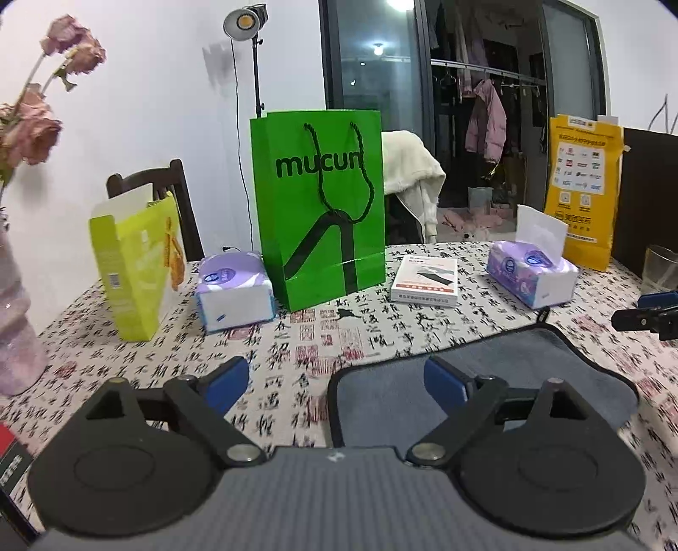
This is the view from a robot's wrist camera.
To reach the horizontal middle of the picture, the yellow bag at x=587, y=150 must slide left.
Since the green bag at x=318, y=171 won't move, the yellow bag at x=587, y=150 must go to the left in the image to meet it.
